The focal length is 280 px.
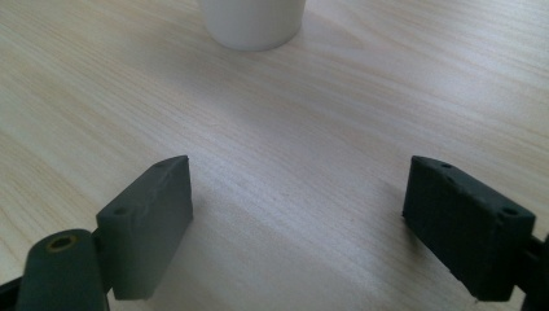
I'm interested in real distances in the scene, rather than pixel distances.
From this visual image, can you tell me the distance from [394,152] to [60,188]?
134 millimetres

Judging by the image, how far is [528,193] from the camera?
110 mm

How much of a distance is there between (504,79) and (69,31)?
229 mm

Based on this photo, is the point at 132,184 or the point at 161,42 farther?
the point at 161,42

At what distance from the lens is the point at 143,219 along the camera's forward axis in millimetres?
62

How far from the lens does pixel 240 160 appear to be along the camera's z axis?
116 mm

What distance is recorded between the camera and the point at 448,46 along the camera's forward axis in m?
0.150

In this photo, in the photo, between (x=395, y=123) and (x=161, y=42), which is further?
(x=161, y=42)

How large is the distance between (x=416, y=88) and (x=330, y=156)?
0.058 m

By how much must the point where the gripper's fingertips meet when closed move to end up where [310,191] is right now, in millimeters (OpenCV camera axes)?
(5, 7, -3)

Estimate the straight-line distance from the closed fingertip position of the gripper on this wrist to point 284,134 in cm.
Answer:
1.9

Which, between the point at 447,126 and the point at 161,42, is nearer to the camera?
the point at 447,126

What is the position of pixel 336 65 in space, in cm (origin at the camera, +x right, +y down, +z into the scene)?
(3.1, -4.5, 14.2)

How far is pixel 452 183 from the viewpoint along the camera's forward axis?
0.072 meters

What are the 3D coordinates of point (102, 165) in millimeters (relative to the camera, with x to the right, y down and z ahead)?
(-69, 4, 113)

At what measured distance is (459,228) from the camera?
69 mm

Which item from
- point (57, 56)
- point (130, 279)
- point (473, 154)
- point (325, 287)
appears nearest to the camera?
point (130, 279)

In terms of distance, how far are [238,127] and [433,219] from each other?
0.265 ft

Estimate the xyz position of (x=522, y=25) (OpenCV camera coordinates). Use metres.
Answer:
(0.140, -0.073, 0.158)

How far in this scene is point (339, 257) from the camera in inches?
3.84

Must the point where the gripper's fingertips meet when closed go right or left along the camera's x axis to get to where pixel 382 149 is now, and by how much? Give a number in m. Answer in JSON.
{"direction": "right", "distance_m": 0.037}

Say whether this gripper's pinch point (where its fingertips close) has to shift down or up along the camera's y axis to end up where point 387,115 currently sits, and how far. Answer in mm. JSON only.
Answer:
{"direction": "up", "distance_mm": 24}

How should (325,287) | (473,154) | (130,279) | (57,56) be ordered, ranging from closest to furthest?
(130,279)
(325,287)
(473,154)
(57,56)

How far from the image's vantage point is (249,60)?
0.472 feet

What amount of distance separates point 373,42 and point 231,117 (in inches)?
3.49

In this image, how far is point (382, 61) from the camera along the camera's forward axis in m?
0.144
